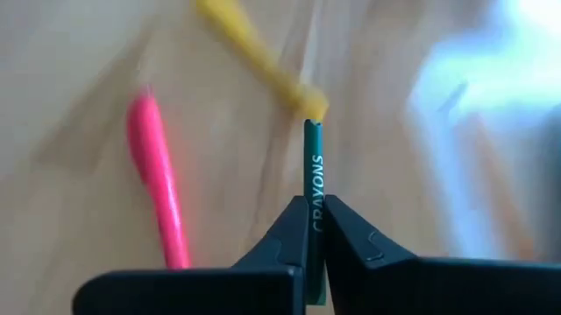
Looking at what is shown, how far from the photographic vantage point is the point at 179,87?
0.545ft

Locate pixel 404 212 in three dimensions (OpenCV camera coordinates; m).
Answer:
(0.060, 0.027, 0.141)

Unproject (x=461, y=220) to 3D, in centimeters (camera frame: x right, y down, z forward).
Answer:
(8.8, 3.1, 14.1)

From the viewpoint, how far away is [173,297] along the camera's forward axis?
0.036 metres

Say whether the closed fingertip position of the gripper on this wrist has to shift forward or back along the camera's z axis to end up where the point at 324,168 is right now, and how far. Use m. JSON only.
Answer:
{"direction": "forward", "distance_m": 0.040}

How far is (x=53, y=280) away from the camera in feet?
0.378

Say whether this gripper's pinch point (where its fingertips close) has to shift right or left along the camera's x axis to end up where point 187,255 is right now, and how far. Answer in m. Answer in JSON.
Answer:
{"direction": "left", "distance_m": 0.052}

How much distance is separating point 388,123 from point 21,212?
0.621 feet

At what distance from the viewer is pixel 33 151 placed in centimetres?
14.1

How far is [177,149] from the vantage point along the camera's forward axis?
0.484 feet

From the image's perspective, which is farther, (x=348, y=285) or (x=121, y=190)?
(x=121, y=190)

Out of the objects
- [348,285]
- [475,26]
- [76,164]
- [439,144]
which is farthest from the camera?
[475,26]

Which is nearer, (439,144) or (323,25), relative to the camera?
(439,144)

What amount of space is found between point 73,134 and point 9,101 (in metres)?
0.044

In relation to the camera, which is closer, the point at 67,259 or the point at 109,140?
the point at 67,259

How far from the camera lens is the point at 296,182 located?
14.4 centimetres

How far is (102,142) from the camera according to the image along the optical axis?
146 millimetres

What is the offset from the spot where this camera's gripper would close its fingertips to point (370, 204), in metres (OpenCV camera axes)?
(0.032, 0.004, 0.032)

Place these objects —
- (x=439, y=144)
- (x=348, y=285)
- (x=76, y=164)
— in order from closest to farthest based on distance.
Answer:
(x=348, y=285) → (x=76, y=164) → (x=439, y=144)

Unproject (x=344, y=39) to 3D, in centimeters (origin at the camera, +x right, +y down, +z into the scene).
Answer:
(4.2, -8.3, 19.7)

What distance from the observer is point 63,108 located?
0.505ft

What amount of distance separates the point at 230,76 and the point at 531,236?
18.2 centimetres

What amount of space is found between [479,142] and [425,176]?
44 mm

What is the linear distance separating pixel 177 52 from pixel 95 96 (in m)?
0.055

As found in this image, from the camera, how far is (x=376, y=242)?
68 millimetres

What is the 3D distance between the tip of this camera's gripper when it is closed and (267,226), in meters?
0.033

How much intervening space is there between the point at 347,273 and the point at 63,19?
9.18 inches
